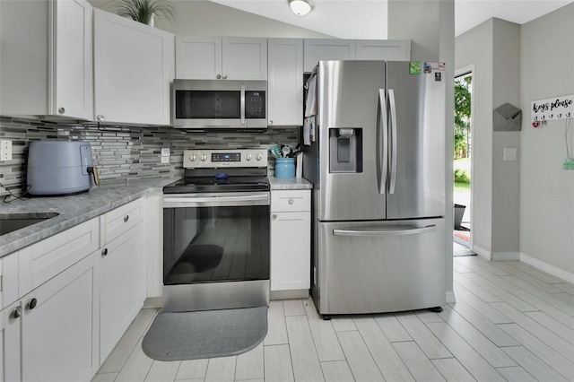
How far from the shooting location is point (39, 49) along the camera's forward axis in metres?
1.73

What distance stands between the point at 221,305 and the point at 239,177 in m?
1.12

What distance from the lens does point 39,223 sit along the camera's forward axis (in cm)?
121

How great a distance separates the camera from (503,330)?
6.95 ft

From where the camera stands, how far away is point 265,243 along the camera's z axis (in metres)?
2.47

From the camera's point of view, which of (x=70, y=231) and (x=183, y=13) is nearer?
(x=70, y=231)

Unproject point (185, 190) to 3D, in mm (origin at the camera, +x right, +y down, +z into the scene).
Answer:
(-726, -3, 2322)

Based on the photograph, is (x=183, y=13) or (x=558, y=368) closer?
(x=558, y=368)

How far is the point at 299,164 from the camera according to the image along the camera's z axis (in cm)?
298

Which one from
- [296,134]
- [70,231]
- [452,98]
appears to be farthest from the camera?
[296,134]

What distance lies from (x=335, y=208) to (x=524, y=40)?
2881 millimetres

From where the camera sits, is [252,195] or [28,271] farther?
[252,195]

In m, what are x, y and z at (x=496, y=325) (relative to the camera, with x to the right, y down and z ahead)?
(1.40, 0.90, 2.18)

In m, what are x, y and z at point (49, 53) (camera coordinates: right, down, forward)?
(-1.26, -0.73, 1.73)

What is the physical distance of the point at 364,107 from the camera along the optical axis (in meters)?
2.24

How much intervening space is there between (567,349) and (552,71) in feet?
8.19

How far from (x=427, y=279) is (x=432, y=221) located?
0.42 m

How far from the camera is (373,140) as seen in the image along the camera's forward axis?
7.39ft

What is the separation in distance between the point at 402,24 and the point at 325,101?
1.40 m

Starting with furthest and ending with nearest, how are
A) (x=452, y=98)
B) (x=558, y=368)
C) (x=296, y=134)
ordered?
(x=296, y=134), (x=452, y=98), (x=558, y=368)

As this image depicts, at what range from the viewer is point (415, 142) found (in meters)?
2.29

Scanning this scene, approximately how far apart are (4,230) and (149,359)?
101 cm

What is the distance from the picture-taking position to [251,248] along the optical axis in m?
2.45
